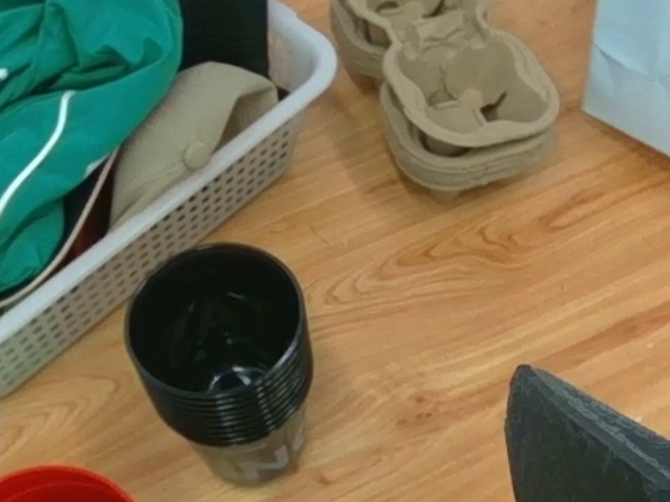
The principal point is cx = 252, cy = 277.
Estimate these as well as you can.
**Using a camera-centered coordinate system with x right, y down, z forward, where is the lidless black cup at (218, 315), in centimetres?**
[-1.9, 2.1, 49.9]

